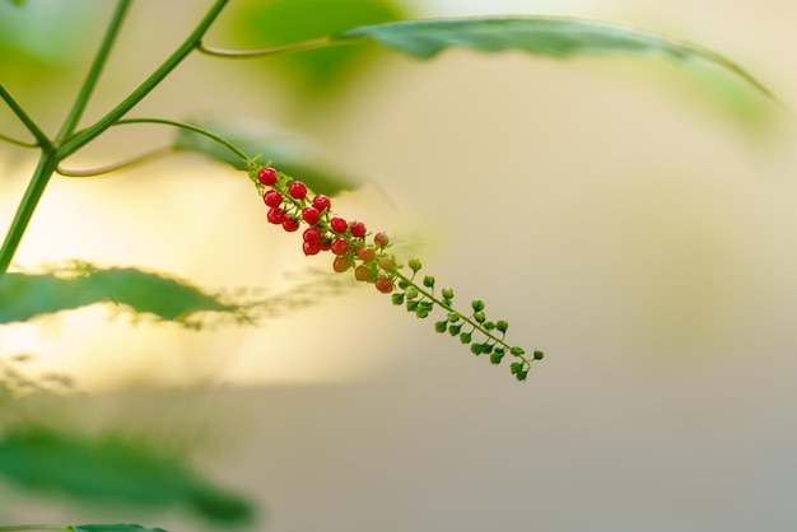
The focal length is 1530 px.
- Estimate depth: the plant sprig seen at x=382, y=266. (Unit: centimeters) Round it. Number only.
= 27
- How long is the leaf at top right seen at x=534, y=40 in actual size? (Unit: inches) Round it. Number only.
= 4
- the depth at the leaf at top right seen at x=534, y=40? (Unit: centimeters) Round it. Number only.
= 31
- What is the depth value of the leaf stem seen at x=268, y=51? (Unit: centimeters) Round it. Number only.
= 37
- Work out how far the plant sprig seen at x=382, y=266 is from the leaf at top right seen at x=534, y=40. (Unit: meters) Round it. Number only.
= 0.07
